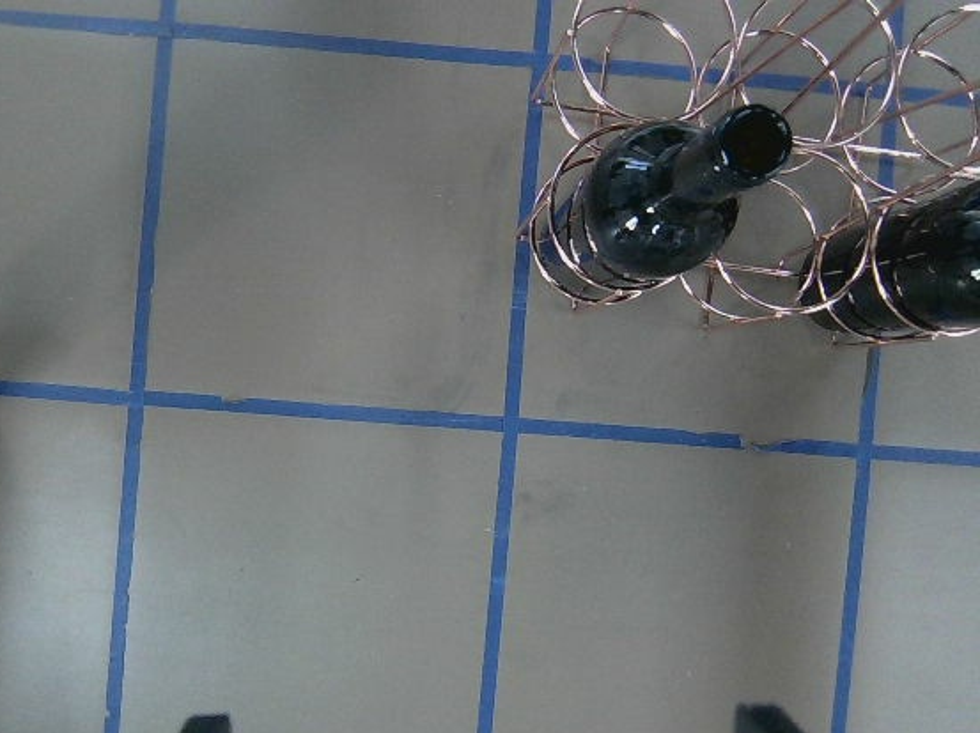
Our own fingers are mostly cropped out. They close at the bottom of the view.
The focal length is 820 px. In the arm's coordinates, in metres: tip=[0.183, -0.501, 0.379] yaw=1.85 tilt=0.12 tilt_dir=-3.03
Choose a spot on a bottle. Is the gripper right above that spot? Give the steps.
Bottle: at (654, 208)
Where the gripper would land: (426, 530)
Gap right in the picture ~ 0.096 m
Gap up in the picture ~ 0.157 m
Picture right, in the arm's axes = (cos(yaw), sin(yaw)) = (cos(1.85), sin(1.85)) = (-0.276, 0.961)
Picture up, in the arm's axes = (-sin(yaw), cos(yaw)) = (-0.961, -0.276)
Move = gap right * picture right + gap up * picture up = 0.096 * (-0.276, 0.961) + 0.157 * (-0.961, -0.276) = (-0.177, 0.049) m
Goal = tip + move = (0.183, -0.501) + (-0.177, 0.049) = (0.006, -0.452) m
Length of the move = sqrt((-0.177)**2 + 0.049**2) = 0.184 m
Lined up (within 0.02 m)? 0.184 >= 0.02, so no
